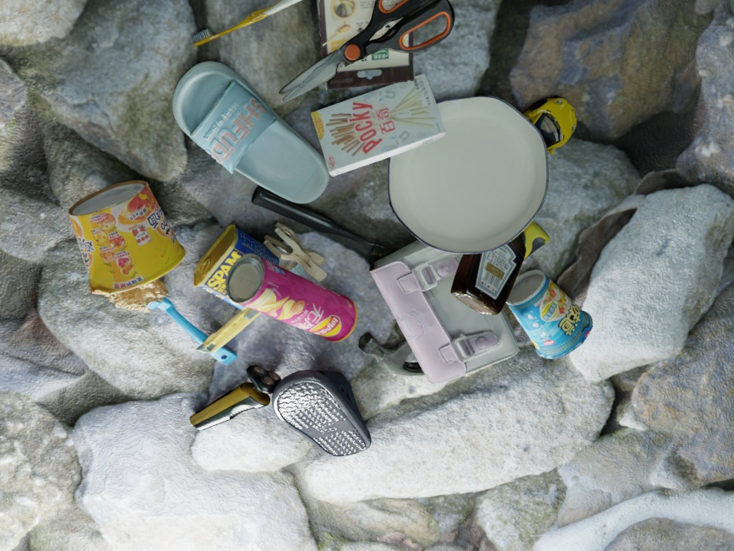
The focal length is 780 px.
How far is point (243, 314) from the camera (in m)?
1.143
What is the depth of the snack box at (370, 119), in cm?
100.0
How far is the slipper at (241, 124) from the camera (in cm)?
99.9
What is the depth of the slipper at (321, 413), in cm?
123.8
